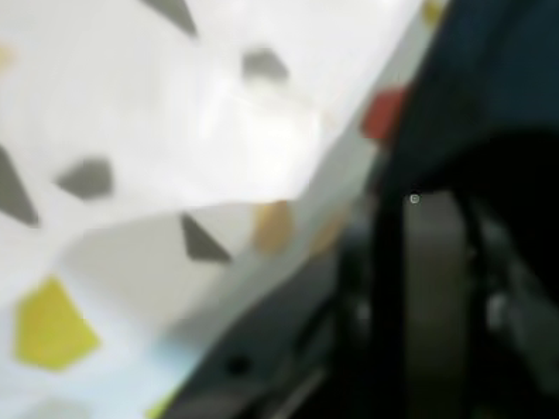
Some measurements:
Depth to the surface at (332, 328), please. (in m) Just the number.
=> 0.09
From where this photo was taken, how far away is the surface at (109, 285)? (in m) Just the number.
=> 0.12
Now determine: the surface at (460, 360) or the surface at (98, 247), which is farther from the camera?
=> surface at (98, 247)
